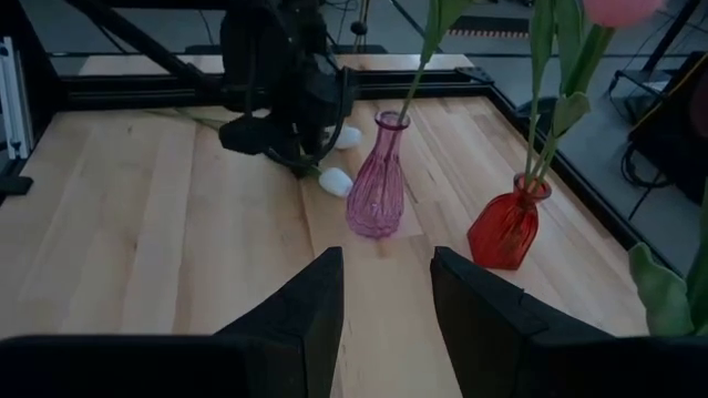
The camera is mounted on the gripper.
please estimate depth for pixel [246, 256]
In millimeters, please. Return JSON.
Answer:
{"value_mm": 380}
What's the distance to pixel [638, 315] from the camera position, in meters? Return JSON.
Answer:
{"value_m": 0.376}
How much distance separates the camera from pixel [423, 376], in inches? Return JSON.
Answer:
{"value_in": 12.2}
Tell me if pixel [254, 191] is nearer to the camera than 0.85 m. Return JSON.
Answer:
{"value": true}
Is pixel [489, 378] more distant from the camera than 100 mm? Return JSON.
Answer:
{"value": false}
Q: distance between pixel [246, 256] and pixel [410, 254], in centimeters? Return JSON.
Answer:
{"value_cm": 17.9}
